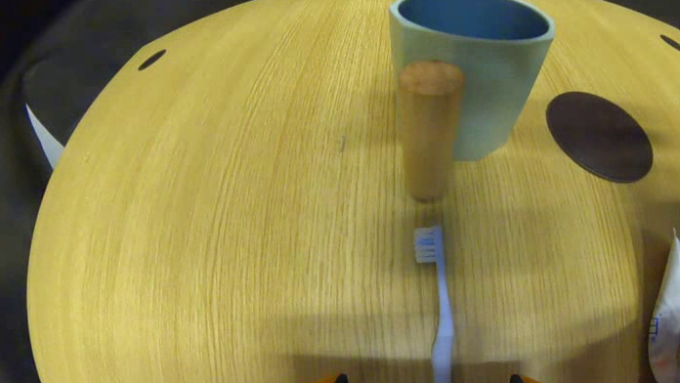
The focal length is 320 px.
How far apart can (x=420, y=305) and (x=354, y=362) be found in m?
0.06

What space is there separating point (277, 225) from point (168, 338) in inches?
5.55

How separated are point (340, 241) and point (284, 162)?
8.8 centimetres

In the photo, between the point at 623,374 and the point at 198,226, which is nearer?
the point at 623,374

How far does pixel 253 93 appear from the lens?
0.30m

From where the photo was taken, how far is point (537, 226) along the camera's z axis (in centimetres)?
17.4

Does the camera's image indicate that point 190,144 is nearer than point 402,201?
No

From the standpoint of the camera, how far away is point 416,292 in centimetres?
17.3

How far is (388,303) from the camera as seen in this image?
0.17 metres

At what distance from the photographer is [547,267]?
0.16m

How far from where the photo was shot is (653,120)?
0.19m

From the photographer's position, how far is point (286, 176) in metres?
0.24

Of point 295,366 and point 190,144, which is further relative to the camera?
point 190,144

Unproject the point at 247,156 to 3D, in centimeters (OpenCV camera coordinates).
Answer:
(-7.9, -3.5, 25.7)

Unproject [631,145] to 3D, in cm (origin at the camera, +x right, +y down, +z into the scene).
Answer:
(24.6, -6.5, 18.5)

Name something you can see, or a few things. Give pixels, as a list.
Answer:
- wooden handle (429, 131)
- cup (488, 78)
- pale blue toothbrush (441, 361)

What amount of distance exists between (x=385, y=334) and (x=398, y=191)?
0.347 feet

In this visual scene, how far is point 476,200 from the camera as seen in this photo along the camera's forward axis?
0.19m
